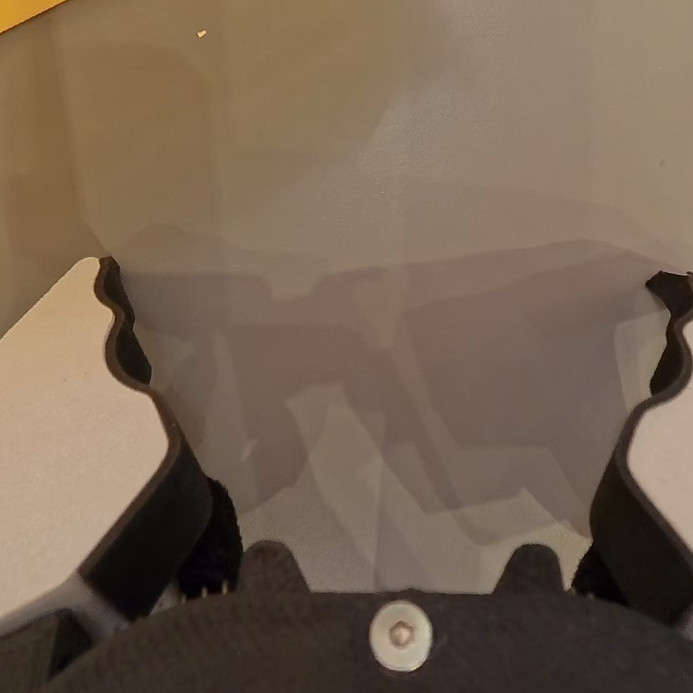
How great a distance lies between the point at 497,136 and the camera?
12.9 cm

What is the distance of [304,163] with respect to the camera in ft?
0.44

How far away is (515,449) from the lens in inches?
5.11

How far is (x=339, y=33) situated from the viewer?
0.435 ft

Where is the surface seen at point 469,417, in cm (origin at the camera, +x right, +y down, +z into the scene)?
(3.2, 1.7, 13.1)

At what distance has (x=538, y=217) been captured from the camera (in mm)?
128

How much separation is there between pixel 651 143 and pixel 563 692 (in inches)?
5.17

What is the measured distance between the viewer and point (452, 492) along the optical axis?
0.13 meters

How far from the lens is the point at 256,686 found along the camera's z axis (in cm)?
5.1

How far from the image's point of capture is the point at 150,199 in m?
0.14

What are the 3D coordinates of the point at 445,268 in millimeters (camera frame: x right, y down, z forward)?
(27, -21, 131)

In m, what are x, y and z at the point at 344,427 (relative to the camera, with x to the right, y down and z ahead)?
(0.001, 0.019, 0.134)

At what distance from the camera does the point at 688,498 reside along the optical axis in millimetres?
65
